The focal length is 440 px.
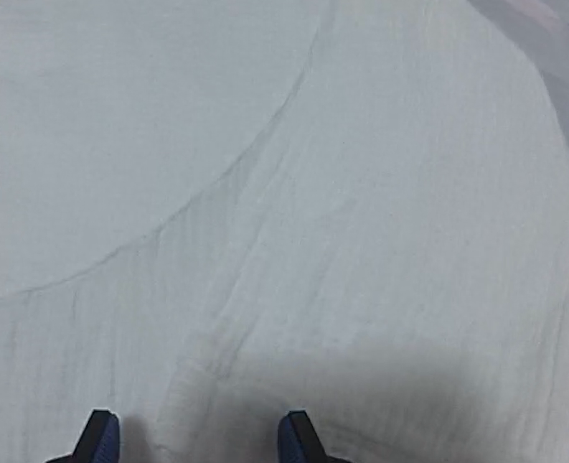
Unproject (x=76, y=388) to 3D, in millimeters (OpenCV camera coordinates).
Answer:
(-71, 53, 132)

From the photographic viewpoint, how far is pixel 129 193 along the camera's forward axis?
0.179 m

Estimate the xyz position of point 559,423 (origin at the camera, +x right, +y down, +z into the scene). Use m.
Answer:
(0.113, 0.067, 0.138)

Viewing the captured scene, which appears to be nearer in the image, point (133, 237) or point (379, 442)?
point (379, 442)

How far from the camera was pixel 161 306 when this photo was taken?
0.152 metres

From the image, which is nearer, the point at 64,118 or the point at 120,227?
the point at 120,227

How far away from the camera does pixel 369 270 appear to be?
0.547 feet

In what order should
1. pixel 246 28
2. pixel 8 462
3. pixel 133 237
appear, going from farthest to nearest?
1. pixel 246 28
2. pixel 133 237
3. pixel 8 462

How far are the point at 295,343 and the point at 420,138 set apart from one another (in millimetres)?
124

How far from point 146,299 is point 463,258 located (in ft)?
0.420

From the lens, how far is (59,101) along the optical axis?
0.214 metres

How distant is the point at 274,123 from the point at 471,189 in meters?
0.097

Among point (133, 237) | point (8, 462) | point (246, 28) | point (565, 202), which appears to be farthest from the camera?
point (246, 28)

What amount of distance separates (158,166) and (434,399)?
14.6 centimetres

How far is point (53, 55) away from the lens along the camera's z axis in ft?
0.793

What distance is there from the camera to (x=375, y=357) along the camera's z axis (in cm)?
14.8

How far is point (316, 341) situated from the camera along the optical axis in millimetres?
149

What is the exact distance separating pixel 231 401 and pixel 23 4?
35.8 centimetres

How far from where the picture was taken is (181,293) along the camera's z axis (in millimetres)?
155

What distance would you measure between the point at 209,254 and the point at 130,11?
212 millimetres

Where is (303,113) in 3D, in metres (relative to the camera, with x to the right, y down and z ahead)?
(0.011, -0.058, 0.213)

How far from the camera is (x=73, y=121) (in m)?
0.205

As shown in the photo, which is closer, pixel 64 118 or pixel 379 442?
pixel 379 442
